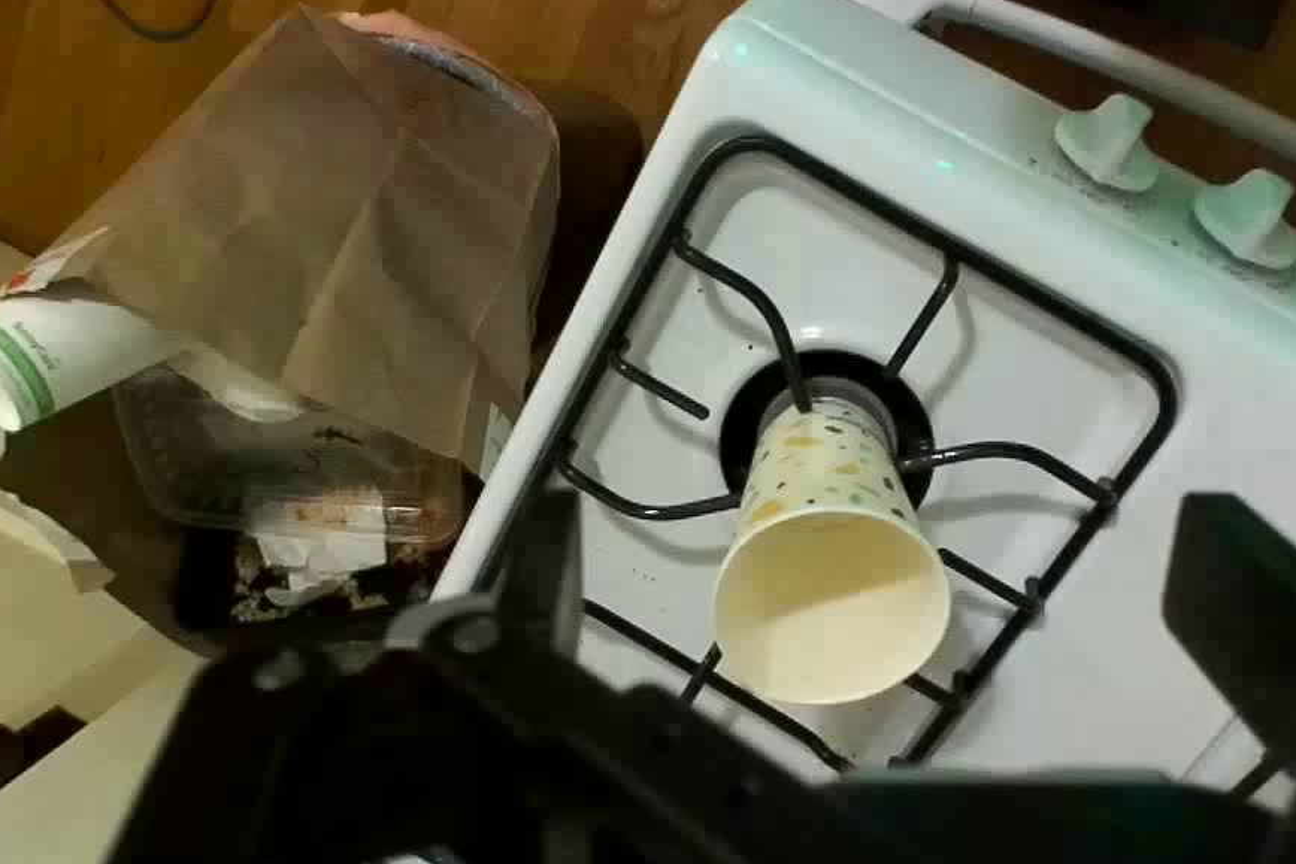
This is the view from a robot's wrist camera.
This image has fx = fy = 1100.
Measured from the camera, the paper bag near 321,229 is 0.66 m away.
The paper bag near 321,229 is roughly 0.23 m across.
